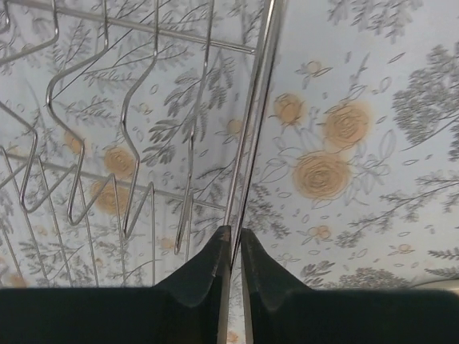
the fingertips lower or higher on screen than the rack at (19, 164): lower
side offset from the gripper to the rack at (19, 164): left 19.7 cm
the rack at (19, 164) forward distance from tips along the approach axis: 11.7 cm
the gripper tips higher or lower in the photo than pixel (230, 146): lower
